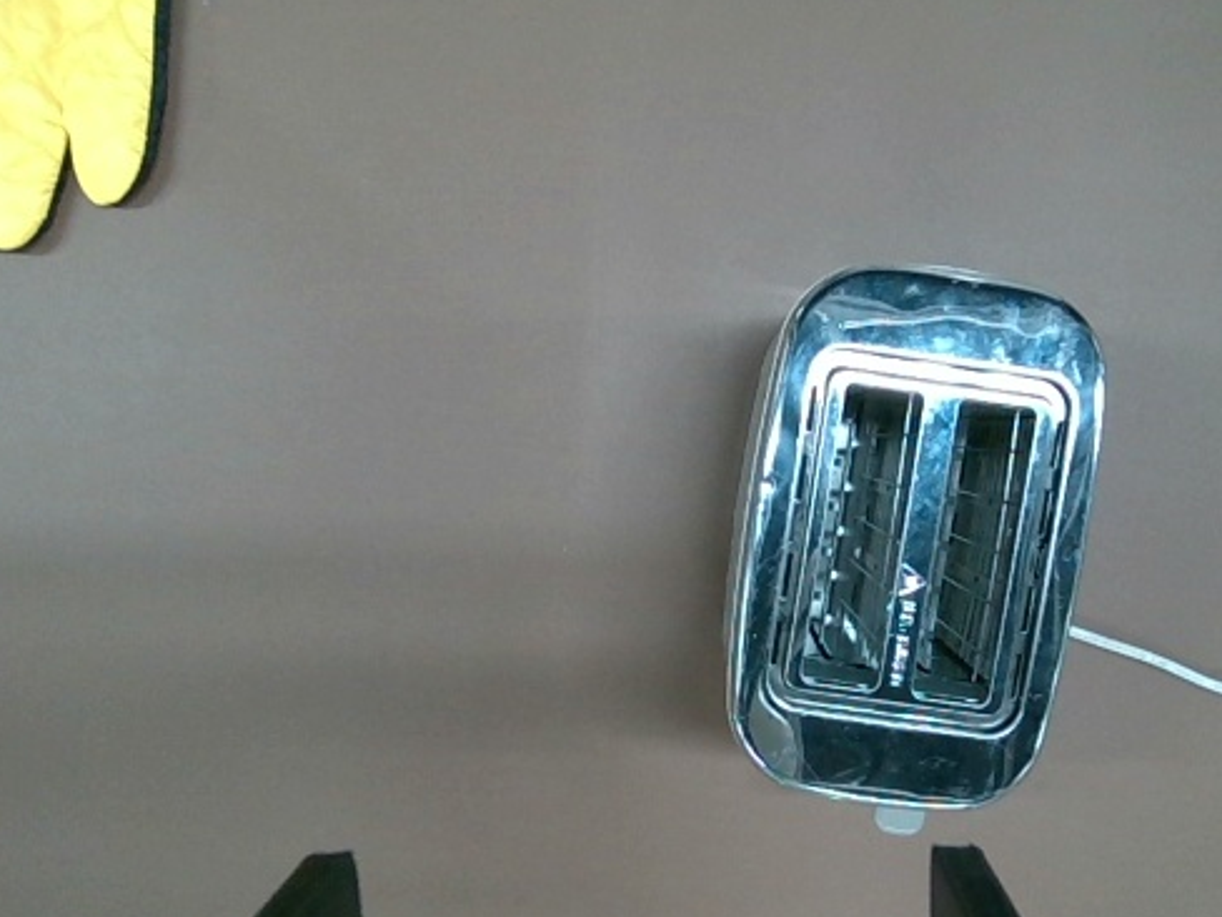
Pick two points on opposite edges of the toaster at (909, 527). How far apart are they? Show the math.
True size: about 24.7 cm
Edge pixels: (867, 801), (950, 268)
Size in the image = sqrt((950 - 867)^2 + (801 - 268)^2) = 539 px
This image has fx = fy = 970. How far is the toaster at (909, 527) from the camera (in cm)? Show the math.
Distance = focal length * true size / size in the image = 970 * 24.7 / 539 = 44.5 cm
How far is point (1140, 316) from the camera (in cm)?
60.9
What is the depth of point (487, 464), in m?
0.62
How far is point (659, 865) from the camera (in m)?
0.64
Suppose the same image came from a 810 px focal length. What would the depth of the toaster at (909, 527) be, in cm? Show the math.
Distance = focal length * true size / size in the image = 810 * 24.7 / 539 = 37.1 cm
